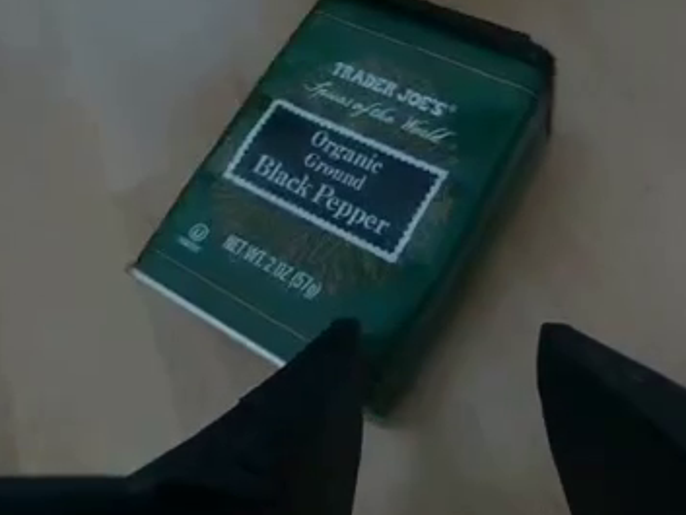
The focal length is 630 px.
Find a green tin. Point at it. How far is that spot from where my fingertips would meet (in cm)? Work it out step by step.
Where the fingertips would meet: pixel (453, 349), depth ~ 10.9 cm
Green tin: pixel (329, 226), depth ~ 12.0 cm
Forward = object depth - fingertip depth = 12.0 - 10.9 = 1.1 cm
Right of the fingertips ~ -2.3 cm
Down from the fingertips ~ -2.1 cm
Total distance = sqrt(forward**2 + right**2 + down**2) = sqrt(1.1**2 + (-2.3)**2 + (-2.1)**2) = 3.3 cm
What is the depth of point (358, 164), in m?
0.124
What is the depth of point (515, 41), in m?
0.128
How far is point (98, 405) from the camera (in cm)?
15.0
